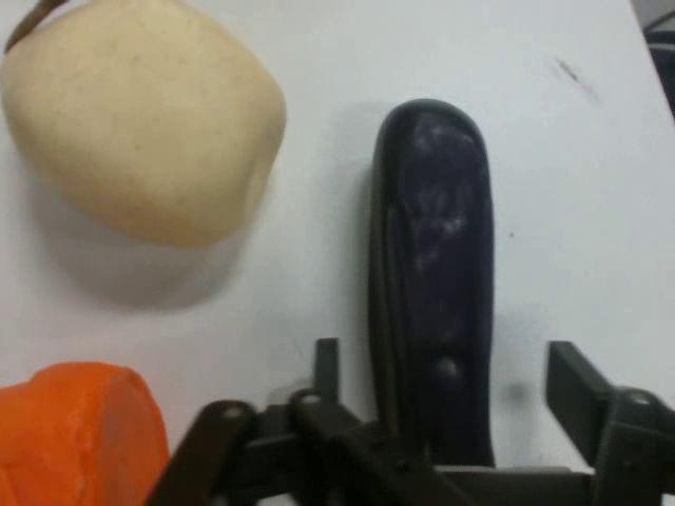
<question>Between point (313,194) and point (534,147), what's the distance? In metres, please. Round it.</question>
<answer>Best guess: 0.08 metres.</answer>
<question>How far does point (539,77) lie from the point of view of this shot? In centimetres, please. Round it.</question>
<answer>Looks like 25 centimetres.</answer>
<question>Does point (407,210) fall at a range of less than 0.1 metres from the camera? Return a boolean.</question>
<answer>False</answer>
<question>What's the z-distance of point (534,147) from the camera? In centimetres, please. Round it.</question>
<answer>I'd say 24 centimetres.</answer>
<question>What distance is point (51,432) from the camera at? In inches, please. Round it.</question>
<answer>Maybe 7 inches.</answer>
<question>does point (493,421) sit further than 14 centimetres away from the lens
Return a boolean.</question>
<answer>True</answer>
